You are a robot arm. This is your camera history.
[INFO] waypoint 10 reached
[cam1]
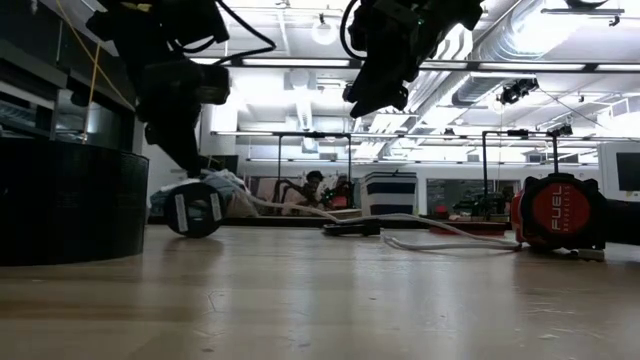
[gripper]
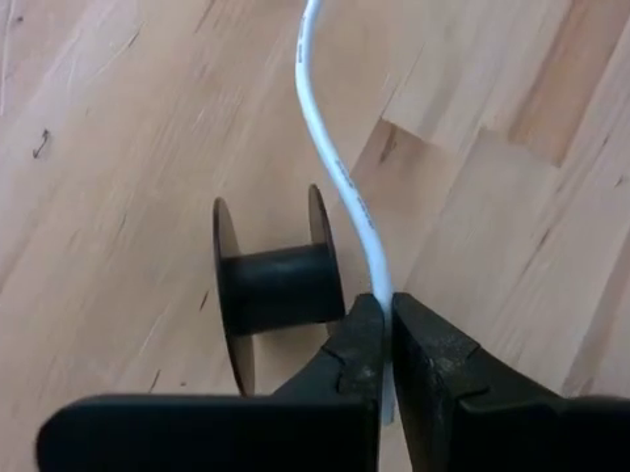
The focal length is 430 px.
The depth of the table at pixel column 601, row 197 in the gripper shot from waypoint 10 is 193 mm.
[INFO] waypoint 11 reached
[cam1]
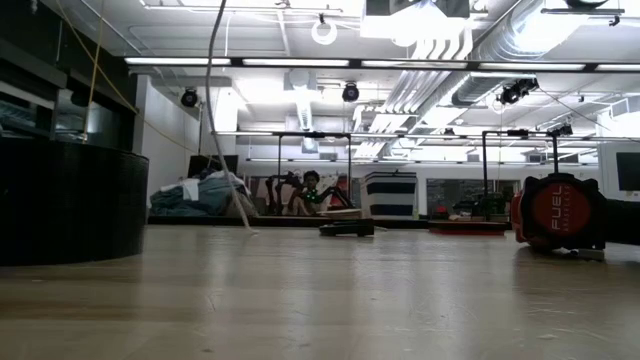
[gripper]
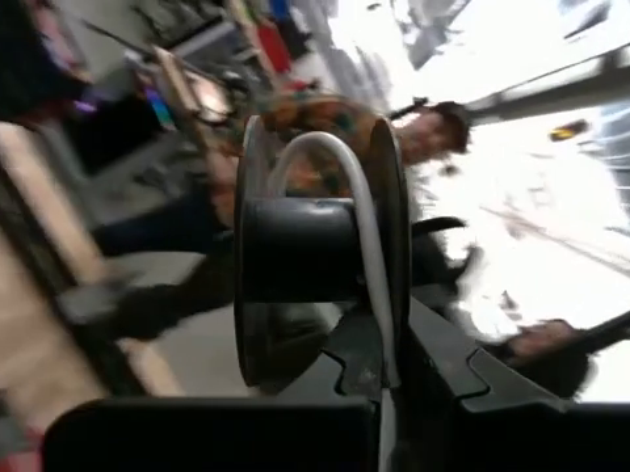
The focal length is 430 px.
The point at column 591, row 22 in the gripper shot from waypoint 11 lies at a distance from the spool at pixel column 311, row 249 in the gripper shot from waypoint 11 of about 2798 mm.
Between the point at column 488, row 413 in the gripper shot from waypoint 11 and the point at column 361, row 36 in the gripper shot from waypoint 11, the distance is 5633 mm.
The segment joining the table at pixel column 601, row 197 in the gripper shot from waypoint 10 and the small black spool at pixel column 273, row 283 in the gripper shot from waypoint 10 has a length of 162 mm.
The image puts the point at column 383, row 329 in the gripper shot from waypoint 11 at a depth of 85 mm.
